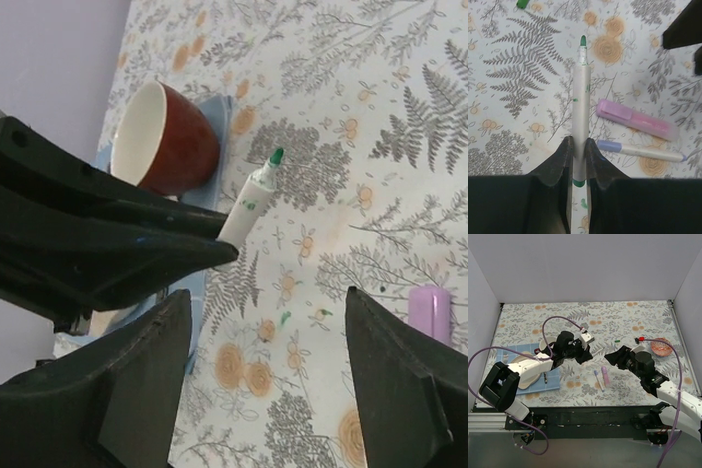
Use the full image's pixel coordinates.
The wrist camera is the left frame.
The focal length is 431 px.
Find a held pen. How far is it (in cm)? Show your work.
Pixel: (255, 203)
Edges: (241, 190), (267, 204)
Apparent span = sqrt((267 - 241)^2 + (204 - 190)^2) = 30 px
Actual span: about 1.3 cm
Distance = focal length * actual span / apparent span = 431 * 1.3 / 30 = 18.7 cm
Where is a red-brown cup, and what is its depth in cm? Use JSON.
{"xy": [170, 138], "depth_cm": 38.6}
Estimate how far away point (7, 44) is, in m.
0.673
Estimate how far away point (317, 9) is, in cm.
38.3
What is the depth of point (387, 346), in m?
0.095
